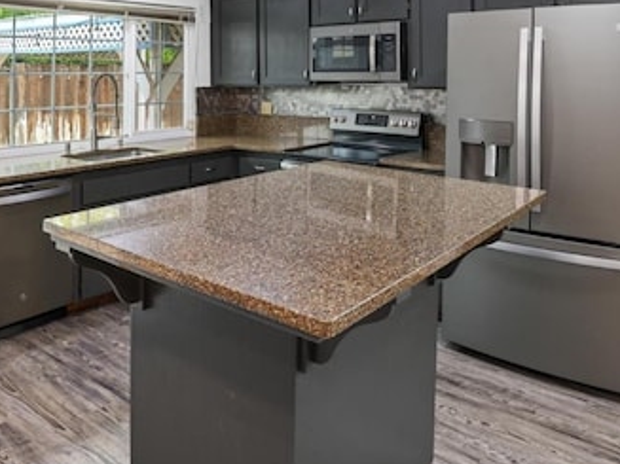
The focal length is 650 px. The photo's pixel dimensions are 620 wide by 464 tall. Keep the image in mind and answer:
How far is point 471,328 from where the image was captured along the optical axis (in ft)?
11.1

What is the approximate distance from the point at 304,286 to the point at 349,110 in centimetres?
358

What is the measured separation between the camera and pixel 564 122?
2.94 m

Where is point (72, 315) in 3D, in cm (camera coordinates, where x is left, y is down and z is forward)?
(145, 51, 396)

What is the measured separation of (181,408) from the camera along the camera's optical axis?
1765 millimetres

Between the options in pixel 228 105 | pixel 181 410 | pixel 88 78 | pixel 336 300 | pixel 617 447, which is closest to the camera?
pixel 336 300

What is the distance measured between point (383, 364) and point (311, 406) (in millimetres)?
379

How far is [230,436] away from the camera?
164cm

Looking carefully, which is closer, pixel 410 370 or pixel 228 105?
pixel 410 370

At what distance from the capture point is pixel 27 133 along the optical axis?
167 inches

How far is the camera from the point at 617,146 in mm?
2825

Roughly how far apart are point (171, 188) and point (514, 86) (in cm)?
232

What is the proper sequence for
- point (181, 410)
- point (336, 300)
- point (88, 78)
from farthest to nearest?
point (88, 78)
point (181, 410)
point (336, 300)

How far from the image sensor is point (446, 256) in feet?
4.66

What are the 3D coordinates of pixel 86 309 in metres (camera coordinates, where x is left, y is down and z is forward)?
(1.40, 0.48, 4.05)

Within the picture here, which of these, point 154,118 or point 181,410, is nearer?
point 181,410

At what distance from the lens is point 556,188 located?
302 centimetres

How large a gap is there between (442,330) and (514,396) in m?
0.59

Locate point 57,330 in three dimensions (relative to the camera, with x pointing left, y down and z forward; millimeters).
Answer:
(1450, 563, 3729)

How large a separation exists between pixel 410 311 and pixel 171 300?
72 centimetres

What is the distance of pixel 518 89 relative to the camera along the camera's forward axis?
300 cm

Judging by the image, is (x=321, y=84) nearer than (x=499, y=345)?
No

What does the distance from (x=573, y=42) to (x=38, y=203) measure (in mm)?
2852
